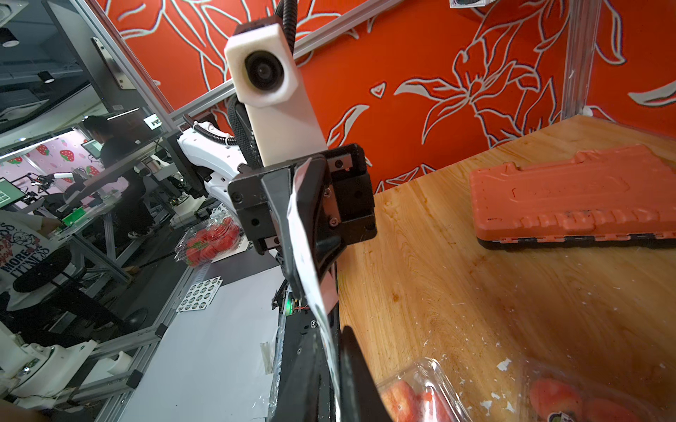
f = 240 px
Operator: Work out which of point (195, 209) and point (438, 95) is closer to the camera.
(a) point (195, 209)
(b) point (438, 95)
Robot: b
Operator: Which one's nearer, point (62, 357) or point (570, 396)?
(a) point (62, 357)
(b) point (570, 396)
Robot: b
Operator: Please report the distance between the lens and point (275, 340).
(a) 213 centimeters
(b) 102 centimeters
(c) 443 centimeters
(d) 49 centimeters
Robot: d
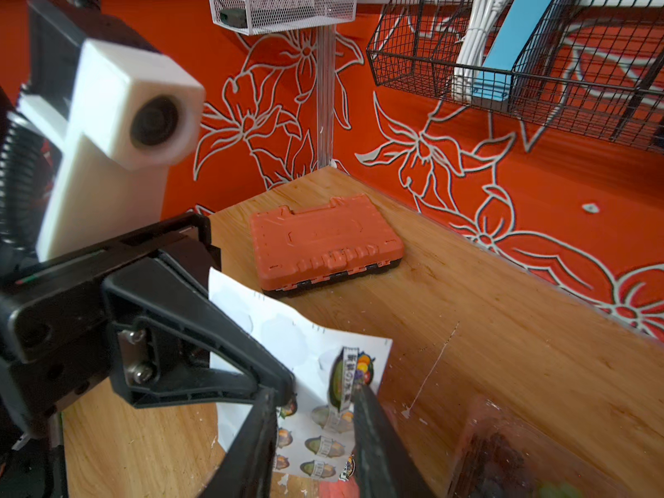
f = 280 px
Operator: Work out which of point (306, 159) and point (374, 102) is closer to the camera.
(a) point (374, 102)
(b) point (306, 159)
Robot: a
Operator: Which one's nearer, point (174, 441) or point (528, 175)?
(a) point (528, 175)
(b) point (174, 441)
Robot: b
Operator: Please report the distance between the lens and point (43, 231).
(a) 11 centimeters
(b) 5 centimeters
Robot: a
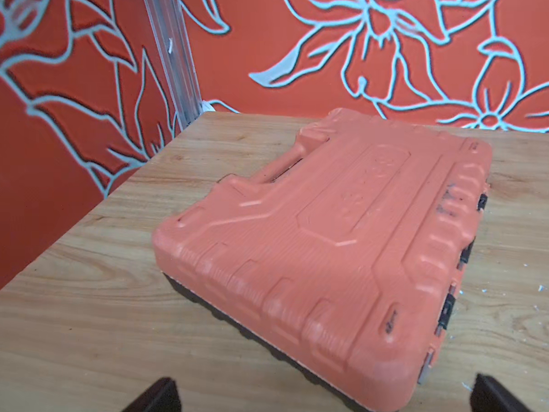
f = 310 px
Operator: Work out which of point (12, 350) and point (274, 378) is closer to the camera.
(a) point (274, 378)
(b) point (12, 350)
Robot: a
Operator: Which one's nearer, point (155, 207) or point (428, 388)?
(a) point (155, 207)
(b) point (428, 388)
Robot: b
Operator: Please report the distance between the lens and point (466, 380).
(a) 10 centimeters
(b) 17 centimeters
Robot: b
